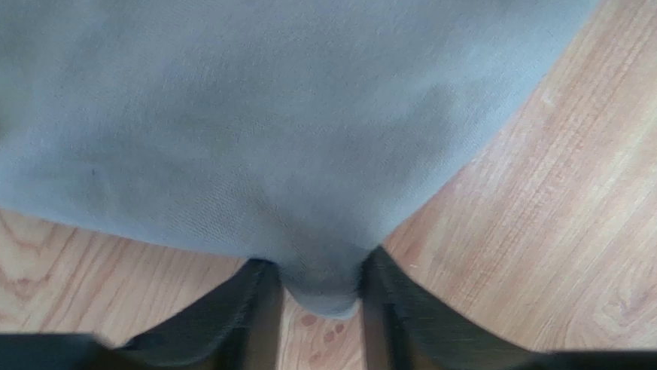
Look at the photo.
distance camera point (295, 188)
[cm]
13.4 centimetres.
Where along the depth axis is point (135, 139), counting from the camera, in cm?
12.5 centimetres.
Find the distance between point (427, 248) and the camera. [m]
0.156 metres.
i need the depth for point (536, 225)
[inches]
6.1 inches.
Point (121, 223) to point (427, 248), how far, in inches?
3.6 inches.
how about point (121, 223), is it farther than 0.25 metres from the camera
No.
